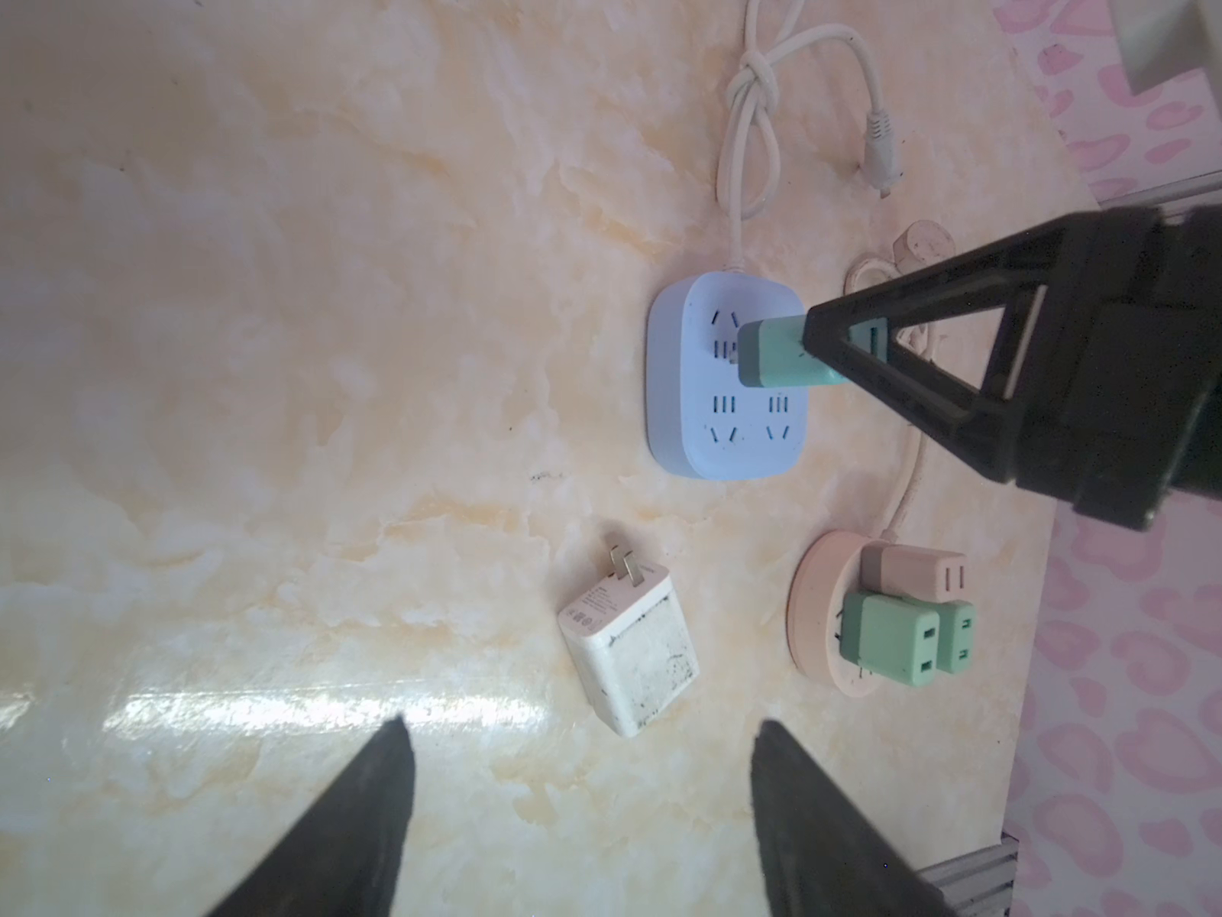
Query: Estimate the white plug at column 625, row 628's real width, not how big it looks in the image. Answer in mm.
Result: 56
Query: Give the depth of the teal plug at column 890, row 628 relative to the camera. Answer in mm.
Result: 299
